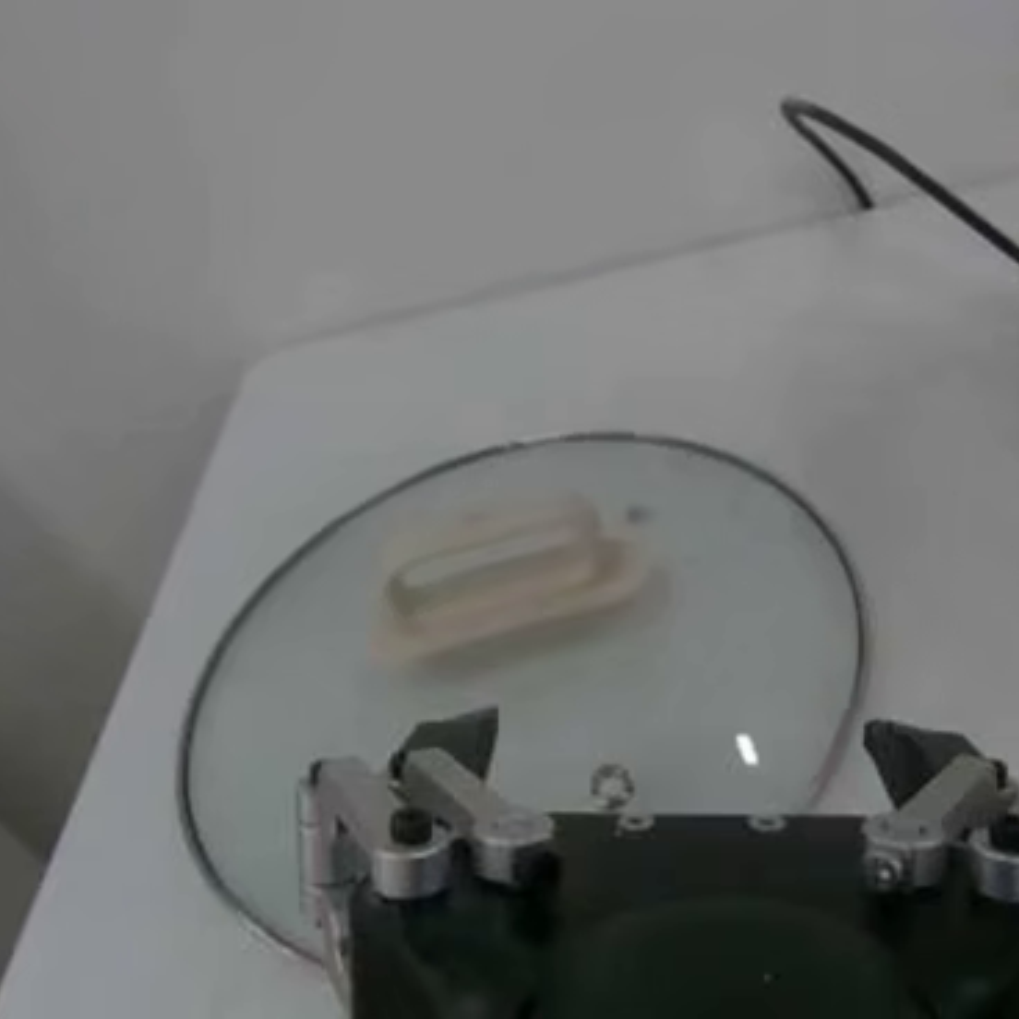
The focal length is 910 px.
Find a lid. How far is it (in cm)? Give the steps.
Pixel: (591, 582)
Endpoints: (181, 769), (849, 568)
Size in pixels = √((849 - 181)² + (769 - 568)²) = 698 px
True size ≈ 28.2 cm
Distance from the camera = focal length · true size / size in pixels = 910 · 28.2 / 698 = 36.8 cm
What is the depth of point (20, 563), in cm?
71.5
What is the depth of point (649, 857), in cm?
15.6
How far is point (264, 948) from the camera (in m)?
0.301
